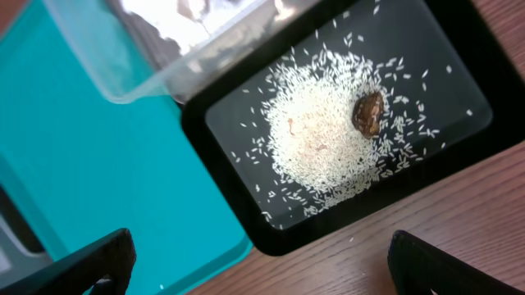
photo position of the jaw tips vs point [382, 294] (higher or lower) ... higher
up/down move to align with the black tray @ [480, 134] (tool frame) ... down by 20 mm
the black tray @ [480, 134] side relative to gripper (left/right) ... right
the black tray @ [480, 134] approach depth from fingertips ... 156 mm
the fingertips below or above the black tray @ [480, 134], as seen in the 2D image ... below
